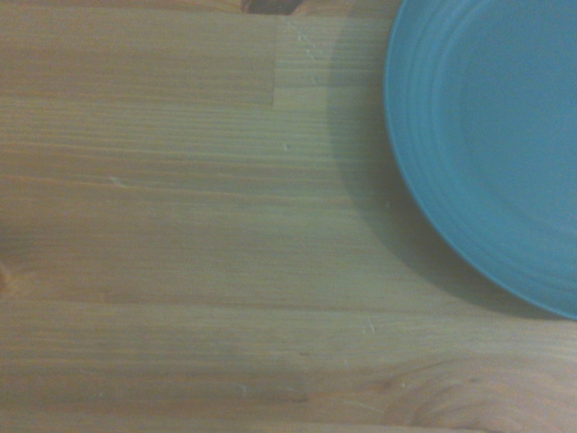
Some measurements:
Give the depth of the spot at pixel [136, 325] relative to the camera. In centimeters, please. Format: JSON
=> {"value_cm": 24.4}
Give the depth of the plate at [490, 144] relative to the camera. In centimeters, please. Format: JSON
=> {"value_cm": 24.8}
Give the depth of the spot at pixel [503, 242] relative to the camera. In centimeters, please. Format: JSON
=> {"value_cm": 23.7}
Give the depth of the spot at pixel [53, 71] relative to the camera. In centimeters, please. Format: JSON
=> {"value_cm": 26.0}
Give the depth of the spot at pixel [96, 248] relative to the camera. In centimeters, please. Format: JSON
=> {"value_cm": 24.9}
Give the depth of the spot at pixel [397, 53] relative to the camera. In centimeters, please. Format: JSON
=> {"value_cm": 24.1}
